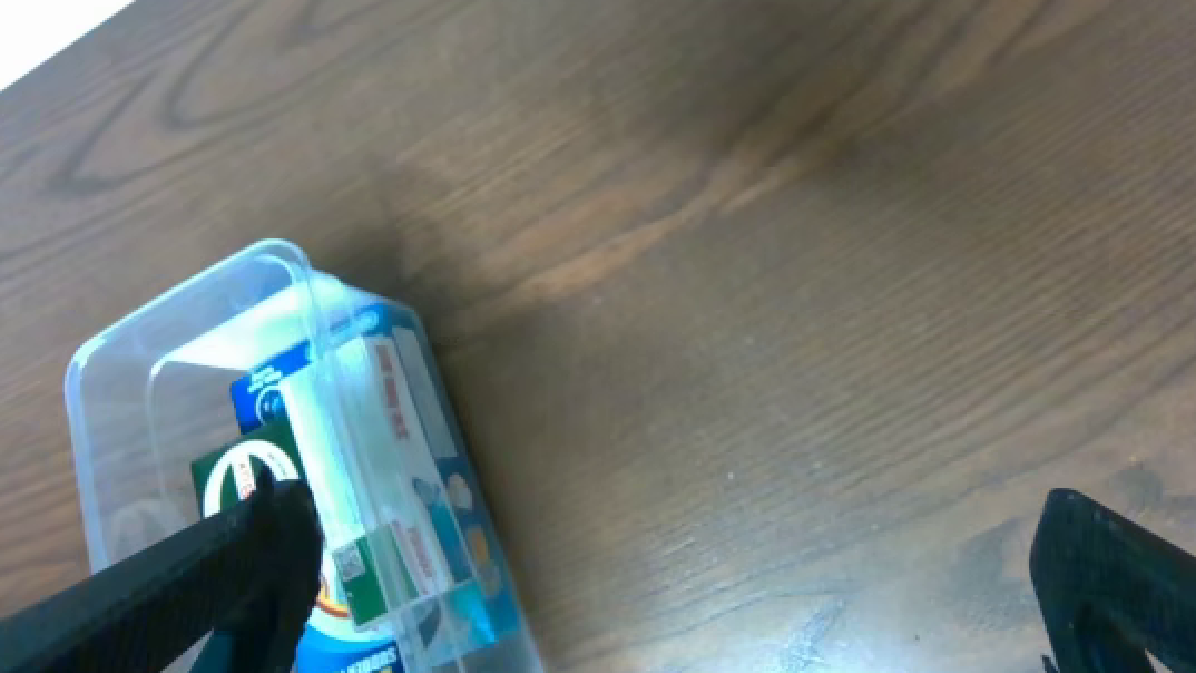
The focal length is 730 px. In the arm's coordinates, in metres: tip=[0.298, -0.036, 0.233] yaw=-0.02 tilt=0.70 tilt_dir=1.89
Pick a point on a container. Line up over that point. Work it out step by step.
Container: at (263, 346)
Where the gripper would land: (823, 473)
Error right in the picture ≈ -0.249 m
Error up in the picture ≈ 0.055 m
Picture right, in the arm's axes = (cos(yaw), sin(yaw)) = (cos(-0.02), sin(-0.02)) = (1.000, -0.020)
Picture up, in the arm's axes = (-sin(yaw), cos(yaw)) = (0.020, 1.000)
Move = error right · picture right + error up · picture up = -0.249 · (1.000, -0.020) + 0.055 · (0.020, 1.000) = (-0.248, 0.060) m
Goal = tip + move = (0.298, -0.036) + (-0.248, 0.060) = (0.050, 0.024) m
Distance to move = √((-0.248)² + 0.060²) = 0.255 m
Lined up before moving (within 0.02 m)? 0.255 ≥ 0.02, so no
